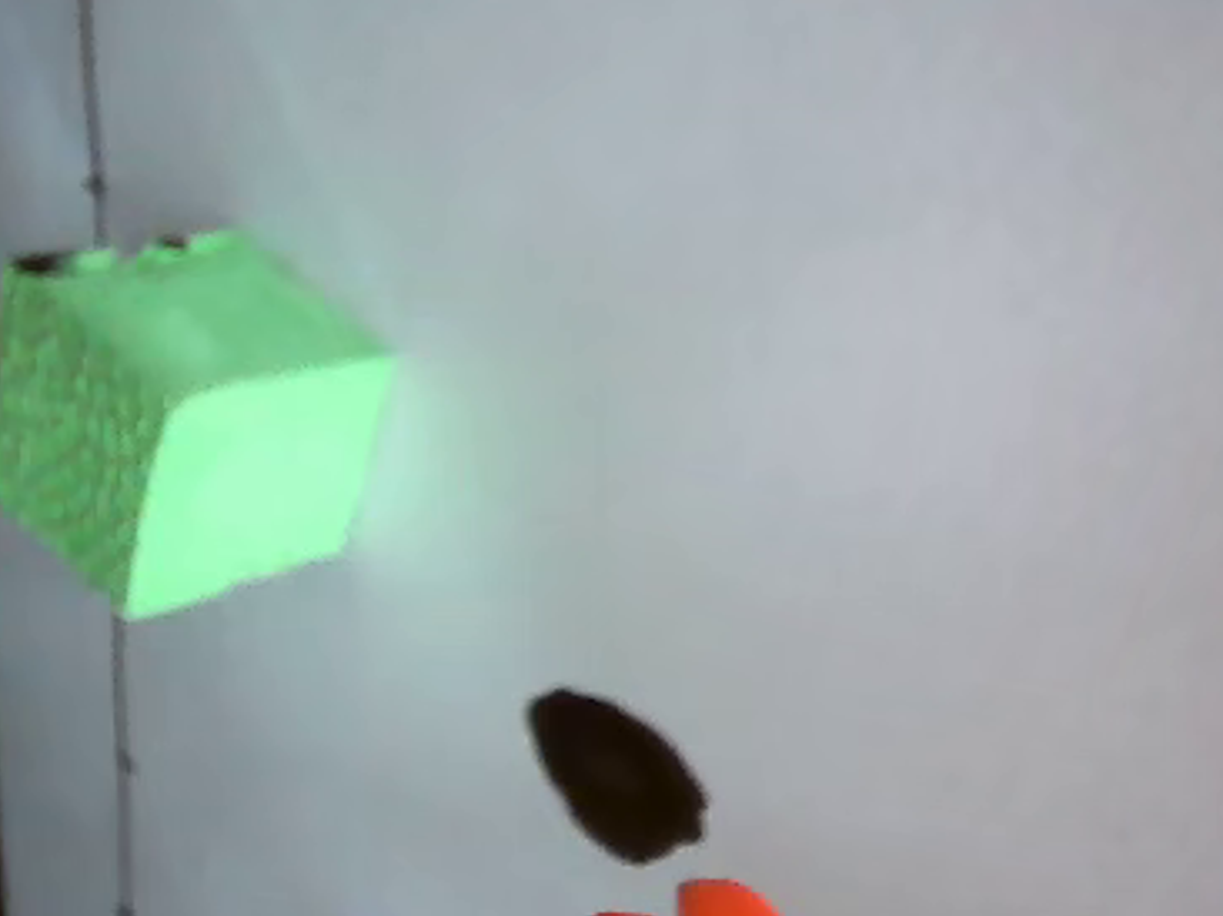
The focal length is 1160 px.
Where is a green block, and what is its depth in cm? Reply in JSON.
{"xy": [188, 409], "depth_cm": 11.4}
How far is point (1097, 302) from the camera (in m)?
0.09
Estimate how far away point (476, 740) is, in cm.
13.6
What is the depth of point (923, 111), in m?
0.09
